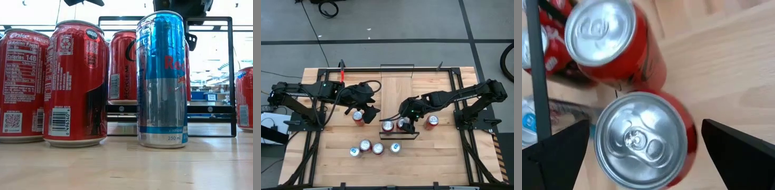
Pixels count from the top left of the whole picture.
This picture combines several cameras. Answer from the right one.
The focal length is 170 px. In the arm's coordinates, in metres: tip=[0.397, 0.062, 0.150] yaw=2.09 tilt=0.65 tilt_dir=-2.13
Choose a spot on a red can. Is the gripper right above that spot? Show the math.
Red can: at (640, 139)
Spot straight below the gripper: (648, 125)
Error right in the image ≈ 0.000 m
Error up in the image ≈ -0.009 m
Image right, in the arm's axes = (cos(yaw), sin(yaw)) = (cos(2.09), sin(2.09)) = (-0.496, 0.868)
Image up, in the arm's axes = (-sin(yaw), cos(yaw)) = (-0.868, -0.496)
Move = error right × image right + error up × image up = 0.000 × (-0.496, 0.868) + (-0.009) × (-0.868, -0.496) = (0.008, 0.004) m
New position = tip + move = (0.397, 0.062) + (0.008, 0.004) = (0.405, 0.066) m
Length of the move = √(0.008² + 0.004²) = 0.009 m
Lined up (within 0.02 m)? 0.009 < 0.02, so yes
